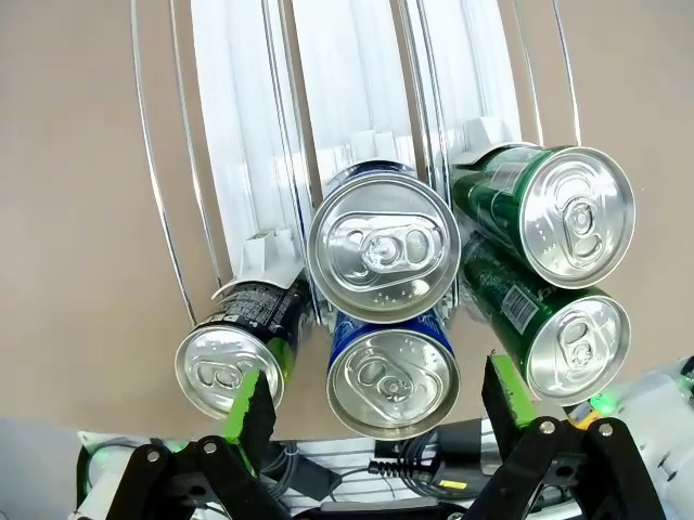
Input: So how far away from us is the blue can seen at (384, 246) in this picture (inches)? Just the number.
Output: 5.0
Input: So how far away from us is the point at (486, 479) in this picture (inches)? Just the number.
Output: 18.0
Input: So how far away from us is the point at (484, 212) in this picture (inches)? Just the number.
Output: 6.7
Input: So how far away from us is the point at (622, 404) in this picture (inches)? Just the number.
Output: 18.0
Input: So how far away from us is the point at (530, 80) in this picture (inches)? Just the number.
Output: 9.3
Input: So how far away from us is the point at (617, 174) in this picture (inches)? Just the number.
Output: 4.6
